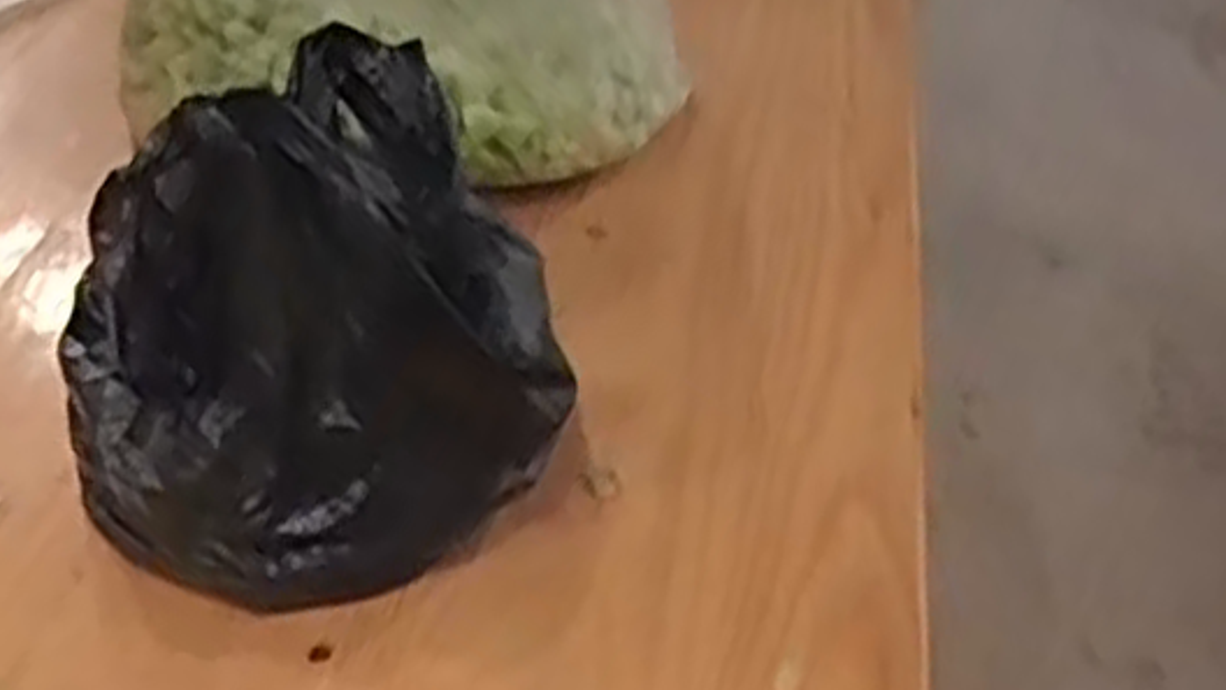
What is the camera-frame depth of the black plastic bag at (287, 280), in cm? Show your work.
Edge pixels: (171, 109), (419, 578)
Real size across the view ≈ 15.1 cm
Size in pixels = √((419 - 171)² + (578 - 109)²) = 531 px
Focal length ≈ 1560 px
Depth = focal length × real size / size in pixels = 1560 × 15.1 / 531 = 44.4 cm
